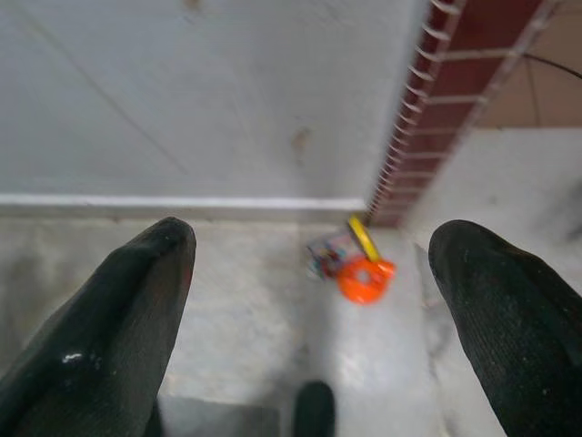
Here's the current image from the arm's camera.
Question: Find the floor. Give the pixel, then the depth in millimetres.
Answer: [272, 309], 658 mm

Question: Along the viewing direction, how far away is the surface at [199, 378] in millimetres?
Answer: around 639 mm

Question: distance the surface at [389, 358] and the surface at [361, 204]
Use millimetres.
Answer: around 265 mm

